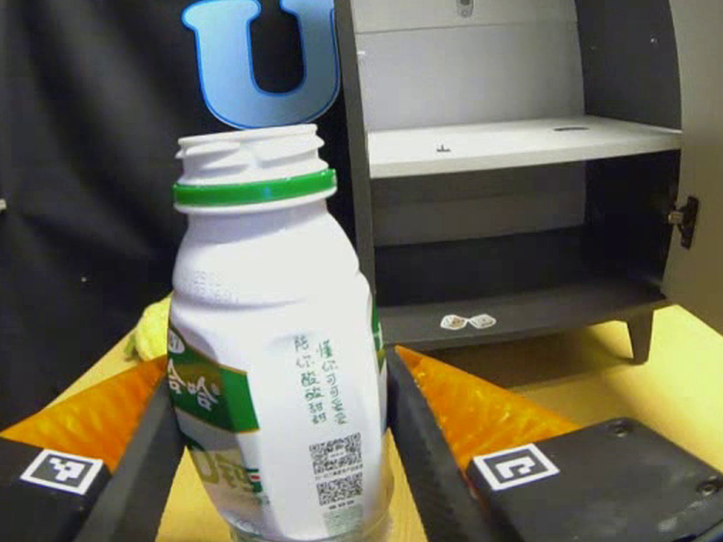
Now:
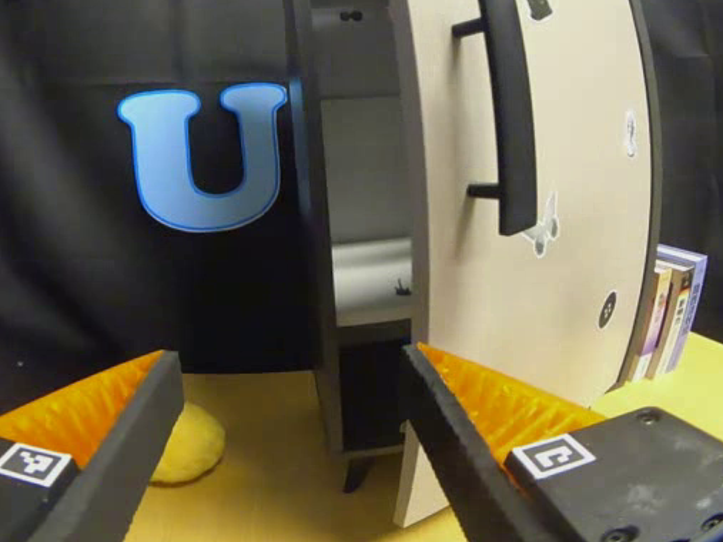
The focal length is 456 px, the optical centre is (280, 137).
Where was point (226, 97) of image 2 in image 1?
[285, 1]
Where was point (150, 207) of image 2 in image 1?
[214, 108]
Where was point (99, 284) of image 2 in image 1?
[164, 190]
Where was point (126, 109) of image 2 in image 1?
[189, 16]
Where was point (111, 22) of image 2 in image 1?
out of view
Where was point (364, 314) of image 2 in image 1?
[407, 167]
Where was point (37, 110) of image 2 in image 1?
[106, 25]
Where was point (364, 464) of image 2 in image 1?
hidden
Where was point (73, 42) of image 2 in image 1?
out of view
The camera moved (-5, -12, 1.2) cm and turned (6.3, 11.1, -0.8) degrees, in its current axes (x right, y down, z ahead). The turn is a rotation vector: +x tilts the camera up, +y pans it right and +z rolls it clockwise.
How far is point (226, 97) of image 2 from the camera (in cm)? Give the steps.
Same point in image 1: (285, 1)
Lens distortion: too large to triangulate
Estimated depth ≈ 86.7 cm
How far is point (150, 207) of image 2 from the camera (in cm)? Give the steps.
Same point in image 1: (214, 108)
Lens distortion: too large to triangulate
Estimated depth ≈ 84.6 cm
